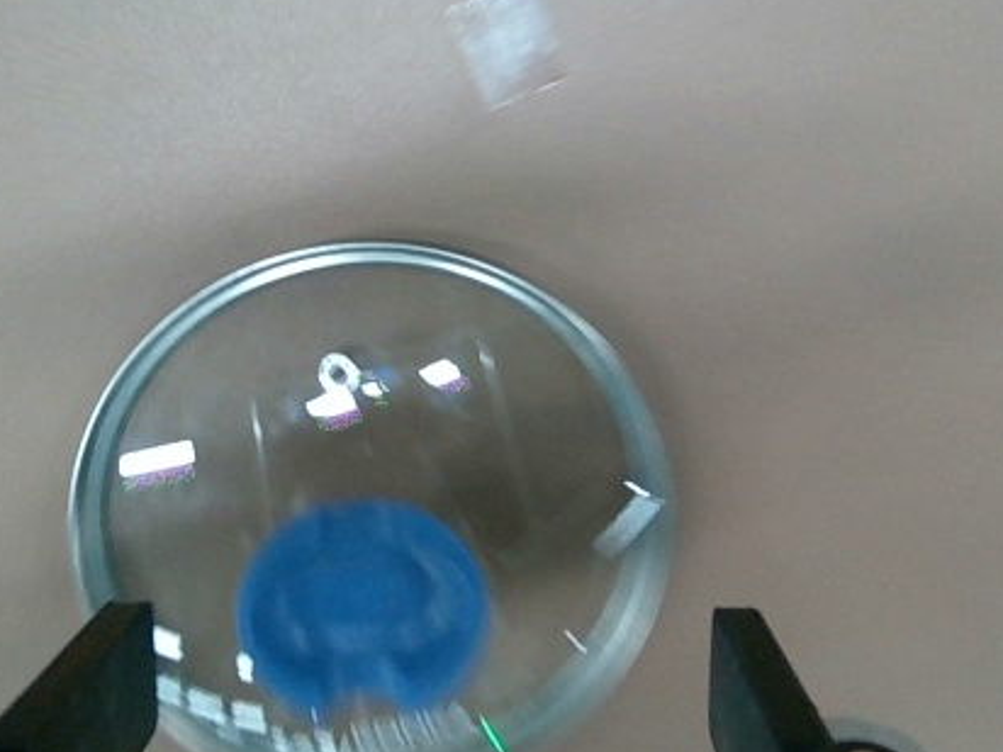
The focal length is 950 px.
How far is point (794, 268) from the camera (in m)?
0.28
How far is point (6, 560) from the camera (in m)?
0.27
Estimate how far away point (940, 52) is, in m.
0.27
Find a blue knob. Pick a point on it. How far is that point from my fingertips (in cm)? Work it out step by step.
Where the fingertips would meet: at (437, 625), depth: about 16.4 cm
Blue knob: at (363, 604), depth: about 24.6 cm
Ahead = object depth - fingertip depth = 24.6 - 16.4 = 8.2 cm
Right of the fingertips: about -2.4 cm
Down from the fingertips: about 2.6 cm
Distance = sqrt(ahead^2 + right^2 + down^2) = sqrt(8.2^2 + (-2.4)^2 + 2.6^2) = 8.9 cm
